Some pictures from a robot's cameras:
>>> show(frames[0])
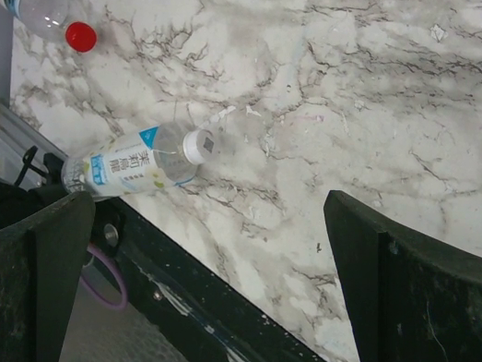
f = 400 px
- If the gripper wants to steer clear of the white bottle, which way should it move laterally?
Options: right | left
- right
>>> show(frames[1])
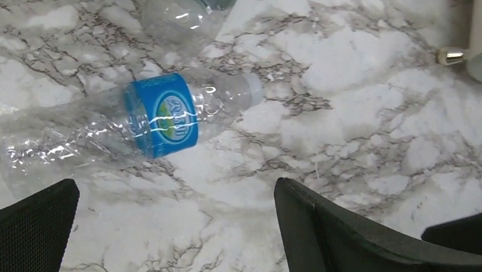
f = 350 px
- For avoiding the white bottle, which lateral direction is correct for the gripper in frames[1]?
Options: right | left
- right
